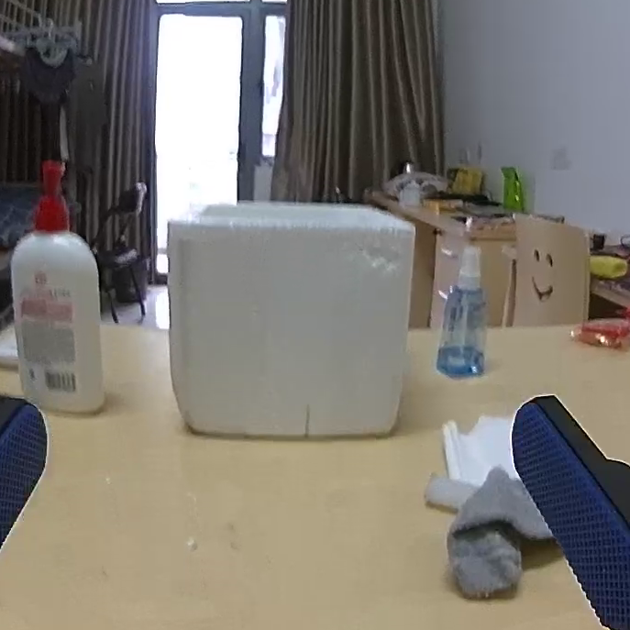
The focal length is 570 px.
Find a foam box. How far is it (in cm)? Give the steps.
Location: (288, 321)
Edges: (169, 317), (409, 323)
Span in the image = √((409 − 169)² + (323 − 317)²) = 240 px
True span ≈ 17.0 cm
Distance from the camera = focal length × true span / span in the image = 570 × 17.0 / 240 = 40.4 cm
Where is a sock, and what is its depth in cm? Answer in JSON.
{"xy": [488, 534], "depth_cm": 23.7}
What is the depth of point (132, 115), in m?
3.701
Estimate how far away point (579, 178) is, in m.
1.991
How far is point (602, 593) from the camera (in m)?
0.064
